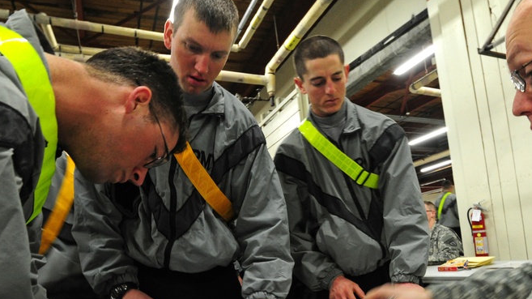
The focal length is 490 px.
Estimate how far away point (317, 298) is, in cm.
149.8
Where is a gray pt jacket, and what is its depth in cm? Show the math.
Position in the image: (188, 215)
Edges: (79, 247), (278, 185)
Size in pixels = √((278 − 79)² + (247 − 185)²) = 208 px
Physical size ≈ 51.8 cm
Distance from the camera = focal length × physical size ÷ size in pixels = 490 × 51.8 ÷ 208 = 122.0 cm
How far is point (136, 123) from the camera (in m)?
0.882
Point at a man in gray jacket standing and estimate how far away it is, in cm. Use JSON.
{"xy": [193, 219], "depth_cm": 117.0}
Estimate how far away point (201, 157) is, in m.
1.227
